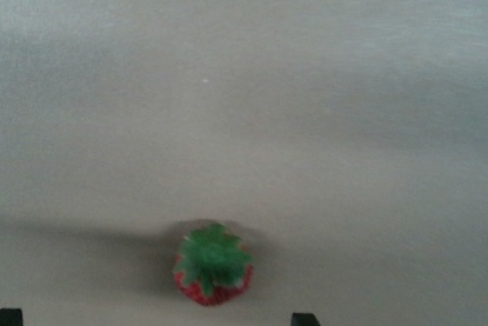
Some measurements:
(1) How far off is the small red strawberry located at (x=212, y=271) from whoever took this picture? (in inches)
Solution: Depth: 7.3 in.
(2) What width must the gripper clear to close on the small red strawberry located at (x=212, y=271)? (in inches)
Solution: It's about 1.2 in across.
